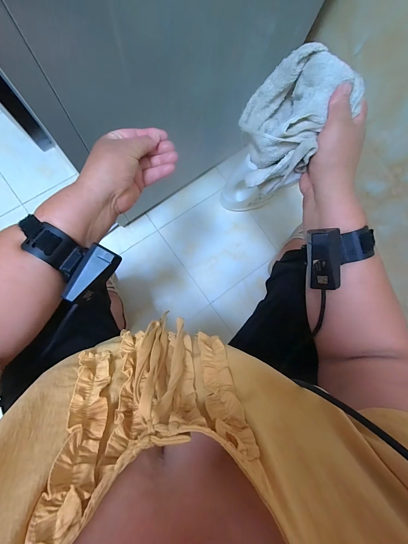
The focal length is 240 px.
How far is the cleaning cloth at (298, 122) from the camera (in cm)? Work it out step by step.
Edges: (352, 69), (245, 184)
True size ≈ 20.4 cm
Apparent size = sqrt((352 - 245)^2 + (184 - 69)^2) = 157 px
Distance = focal length * true size / apparent size = 240 * 20.4 / 157 = 31.2 cm
